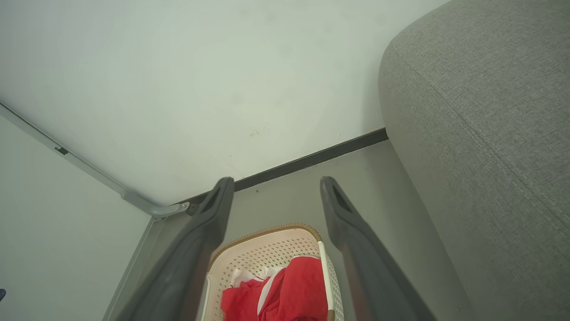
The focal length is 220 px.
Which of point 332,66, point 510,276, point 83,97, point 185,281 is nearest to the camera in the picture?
point 185,281

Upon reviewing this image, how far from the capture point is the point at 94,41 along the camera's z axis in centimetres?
49.0

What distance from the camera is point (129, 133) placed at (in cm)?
69.2

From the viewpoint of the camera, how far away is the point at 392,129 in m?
0.460

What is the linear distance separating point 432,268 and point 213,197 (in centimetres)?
49.0

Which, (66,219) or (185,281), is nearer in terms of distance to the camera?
(185,281)

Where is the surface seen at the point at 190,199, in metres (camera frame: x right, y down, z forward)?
(-0.410, 0.095, 0.938)

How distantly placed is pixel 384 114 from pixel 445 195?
0.906ft

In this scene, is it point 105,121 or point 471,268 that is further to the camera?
point 105,121

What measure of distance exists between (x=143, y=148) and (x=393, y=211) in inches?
31.40

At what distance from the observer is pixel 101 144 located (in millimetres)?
731

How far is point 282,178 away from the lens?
795 mm

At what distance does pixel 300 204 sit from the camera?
0.683m

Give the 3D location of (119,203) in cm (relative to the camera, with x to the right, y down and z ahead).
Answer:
(-66.4, 10.8, 85.7)

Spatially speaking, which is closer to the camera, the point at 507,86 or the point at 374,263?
the point at 374,263

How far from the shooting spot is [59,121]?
667 millimetres

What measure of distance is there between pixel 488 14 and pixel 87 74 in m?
0.833

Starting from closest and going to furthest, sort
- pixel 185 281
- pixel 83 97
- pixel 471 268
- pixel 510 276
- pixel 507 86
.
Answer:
pixel 185 281
pixel 510 276
pixel 507 86
pixel 471 268
pixel 83 97

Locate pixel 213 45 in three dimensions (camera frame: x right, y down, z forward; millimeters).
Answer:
(-165, -299, 492)

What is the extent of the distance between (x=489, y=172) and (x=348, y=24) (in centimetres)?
41.0

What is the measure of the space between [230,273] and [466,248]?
49.0cm

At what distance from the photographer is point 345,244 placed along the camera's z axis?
0.077 meters

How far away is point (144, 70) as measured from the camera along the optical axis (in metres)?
0.541
